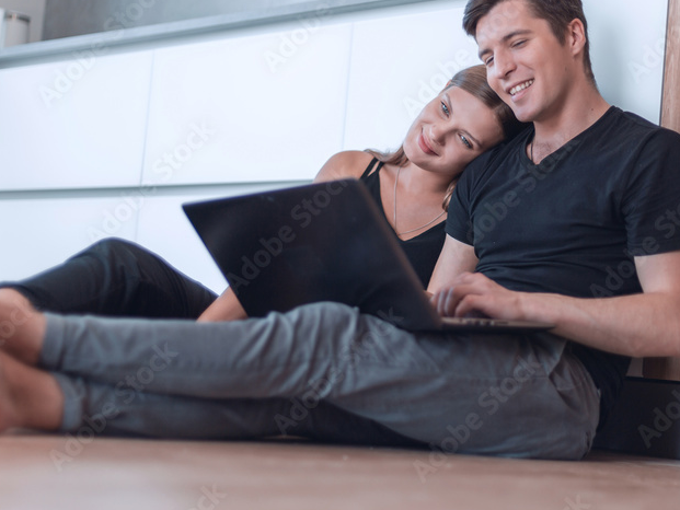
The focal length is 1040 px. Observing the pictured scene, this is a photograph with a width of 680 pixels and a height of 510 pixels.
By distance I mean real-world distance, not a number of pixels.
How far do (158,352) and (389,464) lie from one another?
0.36 meters

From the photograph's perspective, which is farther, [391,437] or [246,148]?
[246,148]

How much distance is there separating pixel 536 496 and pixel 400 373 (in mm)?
322

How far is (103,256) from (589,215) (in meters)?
0.89

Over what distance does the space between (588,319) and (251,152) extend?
1323mm

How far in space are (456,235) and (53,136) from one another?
1658 millimetres

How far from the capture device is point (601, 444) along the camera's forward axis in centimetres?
210

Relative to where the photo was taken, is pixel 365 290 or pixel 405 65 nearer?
pixel 365 290

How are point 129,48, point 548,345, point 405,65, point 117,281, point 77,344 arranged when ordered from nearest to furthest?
1. point 77,344
2. point 548,345
3. point 117,281
4. point 405,65
5. point 129,48

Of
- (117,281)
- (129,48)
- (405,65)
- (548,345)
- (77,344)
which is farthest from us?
(129,48)

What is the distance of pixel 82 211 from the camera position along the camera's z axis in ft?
10.2

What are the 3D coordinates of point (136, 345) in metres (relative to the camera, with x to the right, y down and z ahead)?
(-0.26, 0.11, 1.33)

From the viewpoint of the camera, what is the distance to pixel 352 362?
144 centimetres

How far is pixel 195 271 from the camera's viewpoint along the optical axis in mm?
2737

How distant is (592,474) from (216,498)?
724 millimetres

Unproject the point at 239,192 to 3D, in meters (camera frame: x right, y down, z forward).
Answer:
(-0.26, -0.16, 2.72)

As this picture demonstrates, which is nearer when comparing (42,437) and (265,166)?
(42,437)

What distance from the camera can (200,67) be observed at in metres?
2.87

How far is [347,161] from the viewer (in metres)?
2.27

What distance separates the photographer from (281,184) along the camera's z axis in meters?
2.65

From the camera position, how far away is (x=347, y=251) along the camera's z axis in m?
1.46

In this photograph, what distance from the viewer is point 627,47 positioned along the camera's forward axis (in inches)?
80.6

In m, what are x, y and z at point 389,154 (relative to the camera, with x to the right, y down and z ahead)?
(0.11, -0.22, 2.29)
